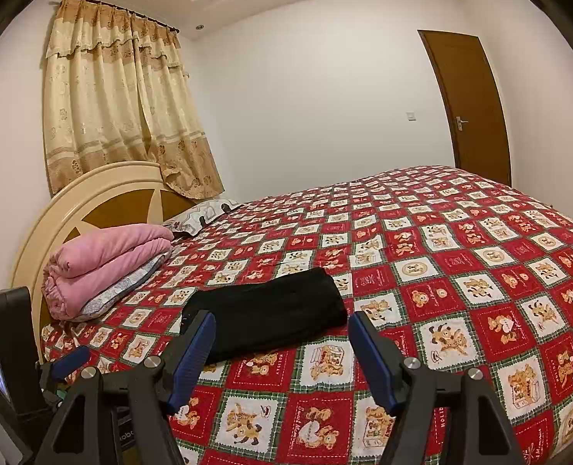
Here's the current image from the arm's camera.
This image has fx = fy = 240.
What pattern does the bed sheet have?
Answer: It has a red and cream checked pattern with small teddy bear pictures in it.
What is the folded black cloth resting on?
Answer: It is resting on the bed, on top of the patterned sheet.
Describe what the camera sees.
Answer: A bed with a curved wooden headboard is covered by a patterned sheet, with a folded black cloth lying on it and a folded pink blanket near the headboard. Behind it are white walls, a curtain and a brown door. Dark gripper fingers show at the bottom of the view.
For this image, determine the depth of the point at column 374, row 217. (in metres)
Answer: around 0.7 m
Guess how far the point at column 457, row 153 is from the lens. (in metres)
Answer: around 2.0 m
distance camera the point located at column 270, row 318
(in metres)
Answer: around 0.4 m
